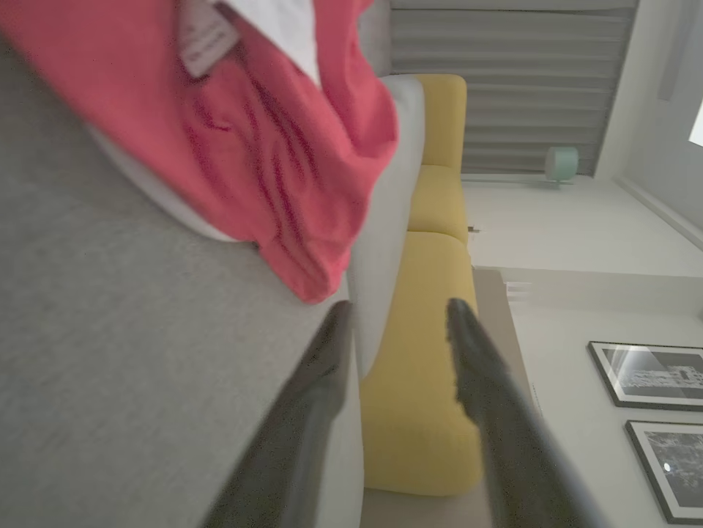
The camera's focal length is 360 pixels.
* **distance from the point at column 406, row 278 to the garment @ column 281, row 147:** 1.28 m.
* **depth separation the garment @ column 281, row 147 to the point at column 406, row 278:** 1.25 m.
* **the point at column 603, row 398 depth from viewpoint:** 1.52 m.
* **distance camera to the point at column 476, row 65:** 3.30 m.
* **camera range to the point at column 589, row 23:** 2.89 m.
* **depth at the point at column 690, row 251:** 2.10 m.
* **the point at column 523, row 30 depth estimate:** 3.06 m.
